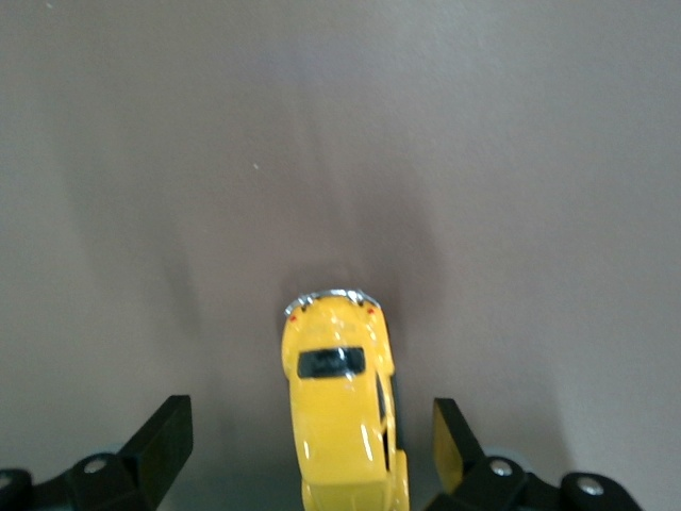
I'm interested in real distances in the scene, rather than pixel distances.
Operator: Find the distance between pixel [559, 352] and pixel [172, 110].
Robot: ~199 millimetres.
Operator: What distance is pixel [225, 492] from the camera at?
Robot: ~201 millimetres.
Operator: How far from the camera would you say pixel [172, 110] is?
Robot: ~180 millimetres.
